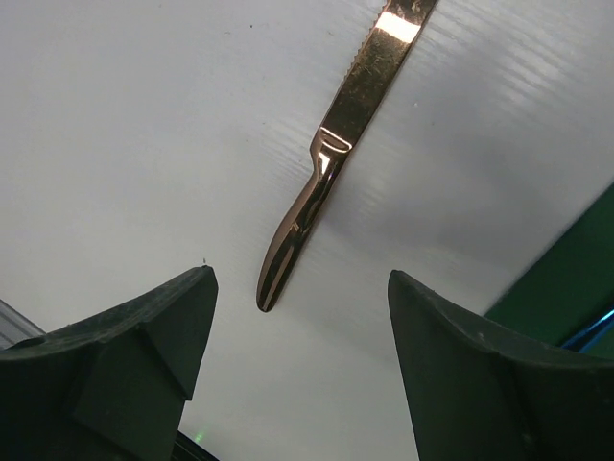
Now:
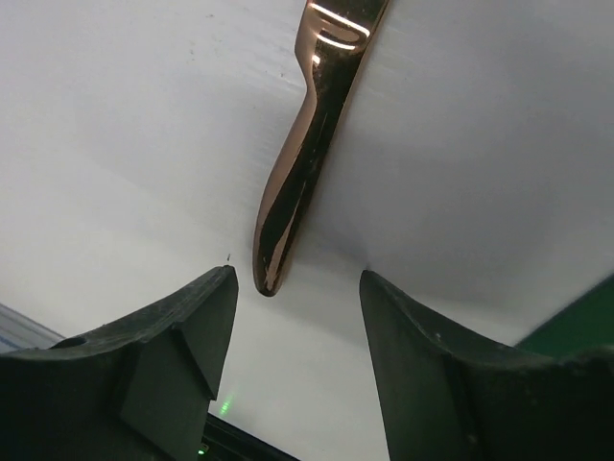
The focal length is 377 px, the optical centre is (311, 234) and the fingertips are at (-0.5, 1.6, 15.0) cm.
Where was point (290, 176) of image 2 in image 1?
[295, 221]
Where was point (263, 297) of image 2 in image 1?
[262, 312]
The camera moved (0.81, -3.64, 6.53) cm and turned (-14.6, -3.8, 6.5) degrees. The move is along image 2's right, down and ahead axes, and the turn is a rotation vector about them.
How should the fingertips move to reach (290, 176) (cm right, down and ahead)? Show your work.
Match in image 1: (295, 221)
Lens distortion: small
Without the rotation = (295, 221) rotated by (14.6, 3.8, -6.5) degrees = (313, 123)
Shift in y = 123 - 176 = -53 px
Pixels from centre = 123 - 234 = -111 px
Depth = (focal length * move down - pixels from centre * move ahead) / shift = (377 * (-3.64) - (-111) * 6.53) / (-53) = (-1372.28 - (-724.83)) / (-53) = -647.45 / (-53) = 12.2 cm
Right of the camera = (x - centre x) * depth / focal length = (290 - 311) * 12.2 / 377 = -0.7 cm
Down from the camera = (y - centre y) * depth / focal length = (176 - 234) * 12.2 / 377 = -1.9 cm
Offset = (right, down, depth) - fingertips = (-0.7, -1.9, 12.2) - (-0.5, 1.6, 15.0) = (-0.2, -3.5, -2.8) cm
Between the fingers? no
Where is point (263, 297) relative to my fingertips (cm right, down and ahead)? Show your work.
Match in image 1: (262, 312)
Lens distortion: small
Without the rotation = (262, 312) rotated by (14.6, 3.8, -6.5) degrees = (292, 218)
Shift in y = 218 - 297 = -79 px
Pixels from centre = 218 - 234 = -16 px
Depth = (focal length * move down - pixels from centre * move ahead) / shift = (377 * (-3.64) - (-16) * 6.53) / (-79) = (-1372.28 - (-104.48)) / (-79) = -1267.8 / (-79) = 16.0 cm
Right of the camera = (x - centre x) * depth / focal length = (263 - 311) * 16.0 / 377 = -2.0 cm
Down from the camera = (y - centre y) * depth / focal length = (297 - 234) * 16.0 / 377 = 2.7 cm
Offset = (right, down, depth) - fingertips = (-2.0, 2.7, 16.0) - (-0.5, 1.6, 15.0) = (-1.5, 1.1, 1.0) cm
Between the fingers? maybe
